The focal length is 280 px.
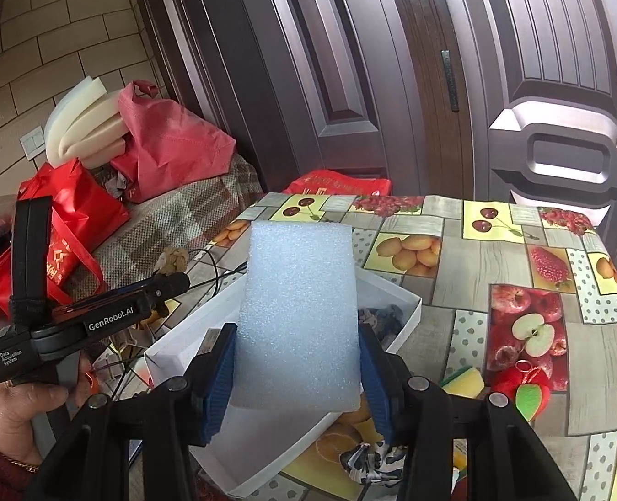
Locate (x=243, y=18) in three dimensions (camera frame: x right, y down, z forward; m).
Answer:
(-0.203, -0.761, 0.671)

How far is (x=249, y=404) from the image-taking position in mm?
98

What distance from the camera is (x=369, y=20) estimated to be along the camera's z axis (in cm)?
54.8

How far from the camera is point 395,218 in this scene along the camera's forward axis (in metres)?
0.529

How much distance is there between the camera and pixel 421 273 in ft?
1.328

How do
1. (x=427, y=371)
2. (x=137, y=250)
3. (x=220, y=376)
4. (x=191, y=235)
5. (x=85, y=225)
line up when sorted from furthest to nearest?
1. (x=191, y=235)
2. (x=137, y=250)
3. (x=85, y=225)
4. (x=427, y=371)
5. (x=220, y=376)

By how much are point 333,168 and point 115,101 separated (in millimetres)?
710

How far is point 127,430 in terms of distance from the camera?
0.058m

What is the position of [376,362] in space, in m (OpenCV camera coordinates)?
(0.024, 0.038, 0.090)

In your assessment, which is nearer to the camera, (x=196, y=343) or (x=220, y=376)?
(x=220, y=376)

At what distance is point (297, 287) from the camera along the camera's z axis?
4.72 inches

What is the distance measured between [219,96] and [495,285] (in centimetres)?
85.3

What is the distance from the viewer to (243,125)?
77.6 centimetres

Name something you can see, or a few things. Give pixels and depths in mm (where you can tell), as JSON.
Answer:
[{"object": "fruit-print cloth", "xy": [460, 262], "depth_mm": 398}, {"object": "white foam block", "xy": [300, 317], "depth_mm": 113}, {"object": "red-green plush", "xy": [527, 388]}, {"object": "patterned cloth", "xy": [373, 456], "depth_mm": 181}, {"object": "white box", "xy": [173, 344], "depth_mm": 369}]

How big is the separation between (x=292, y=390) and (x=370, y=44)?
0.807m

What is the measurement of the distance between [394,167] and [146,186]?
0.708m

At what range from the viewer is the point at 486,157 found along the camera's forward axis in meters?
0.641

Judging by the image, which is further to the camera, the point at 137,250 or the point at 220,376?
the point at 137,250
